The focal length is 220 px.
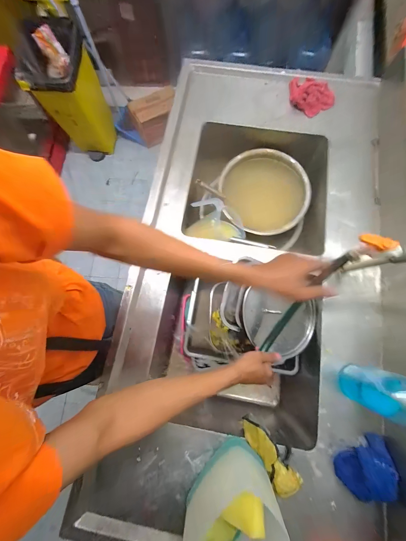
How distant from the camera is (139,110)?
1632 millimetres

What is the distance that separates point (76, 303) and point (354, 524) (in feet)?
2.509

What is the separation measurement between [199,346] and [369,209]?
28.24 inches

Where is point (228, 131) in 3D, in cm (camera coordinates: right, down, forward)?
(9.2, -50.6, 78.5)

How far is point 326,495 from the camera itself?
498 millimetres

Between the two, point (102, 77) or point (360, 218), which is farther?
point (102, 77)

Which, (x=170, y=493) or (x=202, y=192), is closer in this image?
(x=170, y=493)

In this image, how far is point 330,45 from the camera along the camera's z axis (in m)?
1.619

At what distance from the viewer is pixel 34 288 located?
24.8cm

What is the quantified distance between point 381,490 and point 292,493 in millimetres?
182

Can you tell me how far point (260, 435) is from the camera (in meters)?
0.529

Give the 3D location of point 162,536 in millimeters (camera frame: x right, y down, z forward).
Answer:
(-90, 599, 484)

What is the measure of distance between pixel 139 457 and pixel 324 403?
498mm

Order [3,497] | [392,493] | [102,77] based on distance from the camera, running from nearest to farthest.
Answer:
[3,497], [392,493], [102,77]

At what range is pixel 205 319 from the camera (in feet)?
2.426

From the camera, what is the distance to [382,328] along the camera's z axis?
644mm

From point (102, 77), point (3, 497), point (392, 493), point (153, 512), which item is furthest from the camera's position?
point (102, 77)

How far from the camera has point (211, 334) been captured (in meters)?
0.712

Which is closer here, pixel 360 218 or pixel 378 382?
pixel 378 382

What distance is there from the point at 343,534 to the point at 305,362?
1.218 feet

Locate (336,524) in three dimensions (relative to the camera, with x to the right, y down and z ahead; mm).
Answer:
(302, 573, 486)

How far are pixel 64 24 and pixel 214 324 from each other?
198.8 centimetres

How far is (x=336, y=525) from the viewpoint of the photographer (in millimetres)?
487
